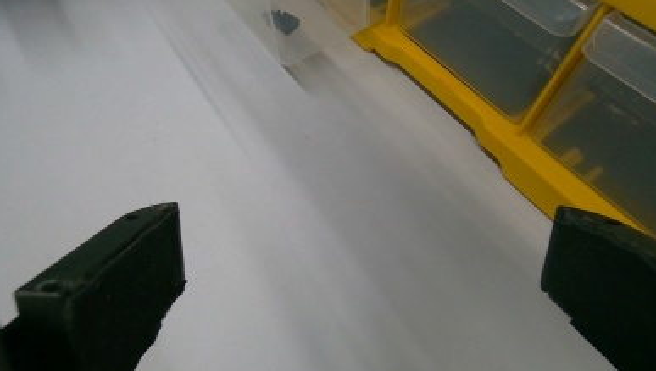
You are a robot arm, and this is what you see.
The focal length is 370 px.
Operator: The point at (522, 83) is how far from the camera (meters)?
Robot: 0.202 m
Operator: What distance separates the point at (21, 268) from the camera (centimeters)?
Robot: 20.8 cm
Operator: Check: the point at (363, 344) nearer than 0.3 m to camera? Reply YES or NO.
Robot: YES
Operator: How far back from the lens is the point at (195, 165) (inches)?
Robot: 9.5 in
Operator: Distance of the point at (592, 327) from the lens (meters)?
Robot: 0.077 m
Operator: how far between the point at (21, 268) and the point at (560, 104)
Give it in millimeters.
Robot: 310 mm
